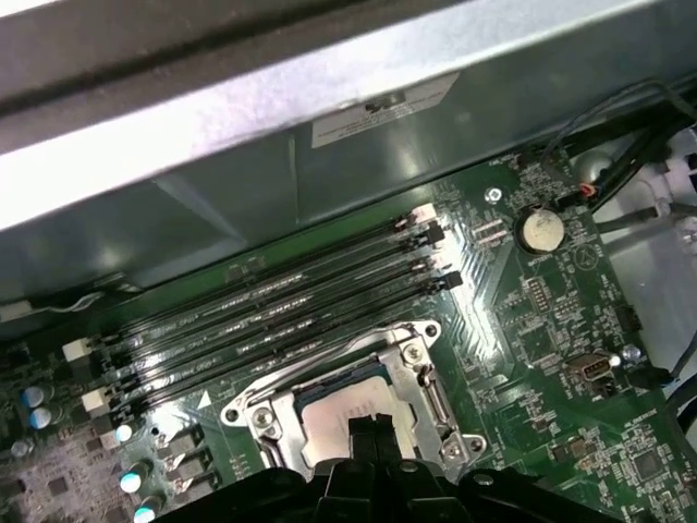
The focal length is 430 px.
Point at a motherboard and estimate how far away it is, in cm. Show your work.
Location: (459, 307)
Edge pixels: (25, 338), (639, 337)
Apparent size = sqrt((639 - 25)^2 + (338 - 337)^2) = 614 px
Real size ≈ 27.6 cm
Distance from the camera = focal length * real size / apparent size = 430 * 27.6 / 614 = 19.3 cm
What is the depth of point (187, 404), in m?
0.182
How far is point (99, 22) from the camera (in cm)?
4.0
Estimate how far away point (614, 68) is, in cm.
12.8
